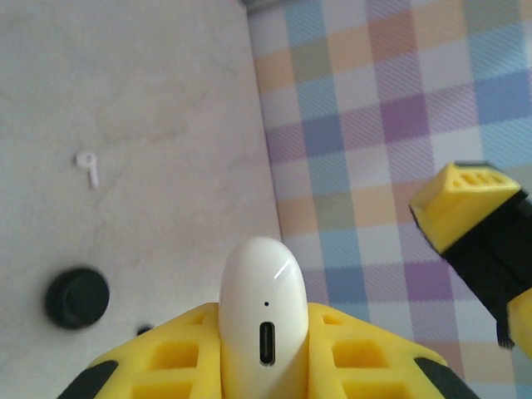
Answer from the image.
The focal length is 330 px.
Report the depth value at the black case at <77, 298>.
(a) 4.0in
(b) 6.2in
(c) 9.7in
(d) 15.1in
c
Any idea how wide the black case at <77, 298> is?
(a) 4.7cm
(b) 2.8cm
a
